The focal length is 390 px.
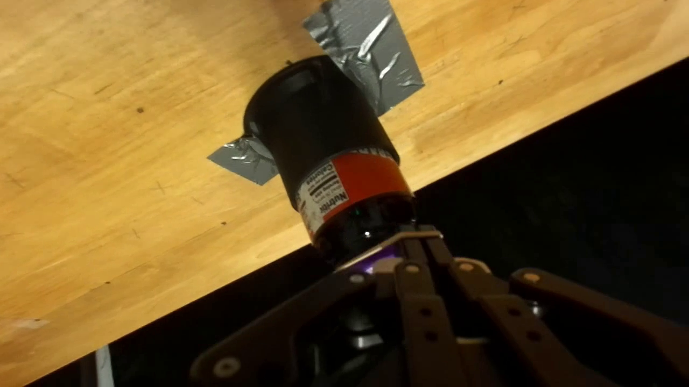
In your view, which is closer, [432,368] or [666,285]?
[432,368]

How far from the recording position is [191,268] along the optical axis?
45.4cm

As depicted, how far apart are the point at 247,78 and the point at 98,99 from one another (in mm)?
84

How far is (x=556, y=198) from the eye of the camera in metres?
0.862

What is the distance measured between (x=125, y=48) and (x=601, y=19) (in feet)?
1.235

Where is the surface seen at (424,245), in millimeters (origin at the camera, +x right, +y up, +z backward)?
(31, -20, -154)

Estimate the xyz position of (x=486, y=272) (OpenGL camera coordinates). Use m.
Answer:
(0.045, -0.025, -0.127)

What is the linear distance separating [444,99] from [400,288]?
0.923ft

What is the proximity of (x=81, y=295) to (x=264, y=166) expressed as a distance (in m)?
0.249

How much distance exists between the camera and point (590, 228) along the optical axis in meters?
0.807

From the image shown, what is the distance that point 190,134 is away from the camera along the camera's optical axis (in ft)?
0.896

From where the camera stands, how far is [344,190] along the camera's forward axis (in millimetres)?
229

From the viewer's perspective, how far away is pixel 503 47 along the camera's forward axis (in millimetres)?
328

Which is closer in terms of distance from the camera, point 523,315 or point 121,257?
point 523,315

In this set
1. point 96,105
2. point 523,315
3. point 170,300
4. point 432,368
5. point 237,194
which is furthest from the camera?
point 170,300

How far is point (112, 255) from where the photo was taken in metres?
0.363

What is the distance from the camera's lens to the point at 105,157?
0.855 ft
